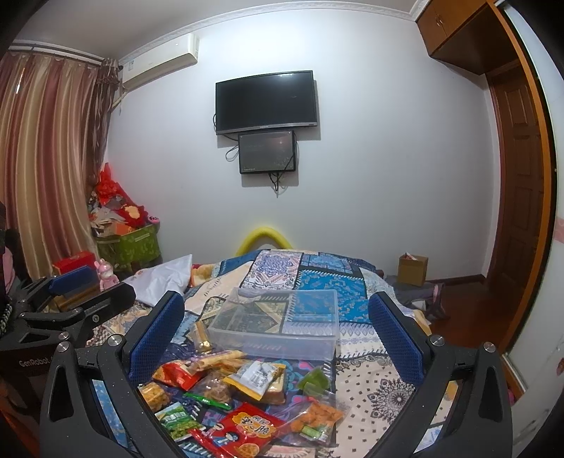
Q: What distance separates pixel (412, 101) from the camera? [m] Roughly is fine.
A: 1.2 m or so.
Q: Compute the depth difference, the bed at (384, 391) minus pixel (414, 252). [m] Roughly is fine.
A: Estimated -1.2 m.
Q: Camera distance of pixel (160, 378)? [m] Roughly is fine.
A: Roughly 0.3 m.
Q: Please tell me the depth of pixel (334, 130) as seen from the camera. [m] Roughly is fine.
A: Around 1.4 m.
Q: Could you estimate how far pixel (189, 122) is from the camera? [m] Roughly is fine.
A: Approximately 1.5 m.
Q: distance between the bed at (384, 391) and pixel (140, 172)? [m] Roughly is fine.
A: Looks like 2.2 m.
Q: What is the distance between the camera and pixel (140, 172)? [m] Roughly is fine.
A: The camera is 1.7 m from pixel (140, 172).
